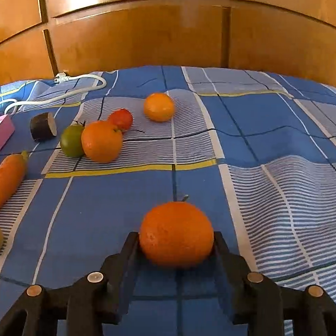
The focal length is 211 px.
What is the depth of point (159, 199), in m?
0.152
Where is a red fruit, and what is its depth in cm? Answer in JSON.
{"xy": [121, 119], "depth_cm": 21.1}
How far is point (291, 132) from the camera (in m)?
0.197
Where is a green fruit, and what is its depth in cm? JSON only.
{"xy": [72, 141], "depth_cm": 18.1}
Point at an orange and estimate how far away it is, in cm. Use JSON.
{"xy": [178, 233], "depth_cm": 9.4}
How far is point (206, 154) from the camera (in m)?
0.185
